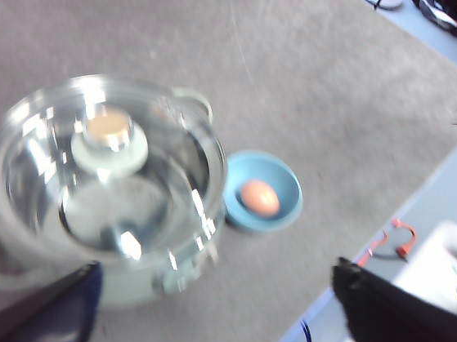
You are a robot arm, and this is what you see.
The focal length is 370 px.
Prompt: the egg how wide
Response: Around 61 millimeters, I'd say.

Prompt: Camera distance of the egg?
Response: Roughly 507 millimeters.

